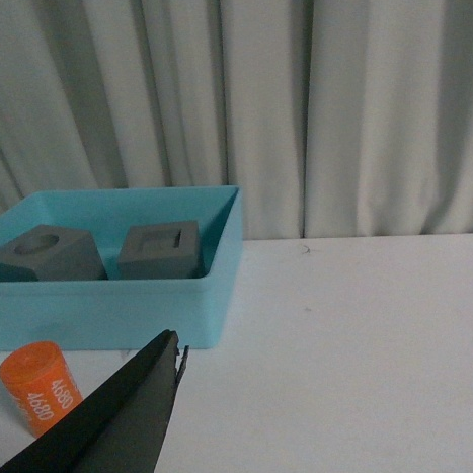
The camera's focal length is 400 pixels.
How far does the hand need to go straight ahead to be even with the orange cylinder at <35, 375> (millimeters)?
Still 157 mm.
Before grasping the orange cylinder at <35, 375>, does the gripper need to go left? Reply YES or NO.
YES.
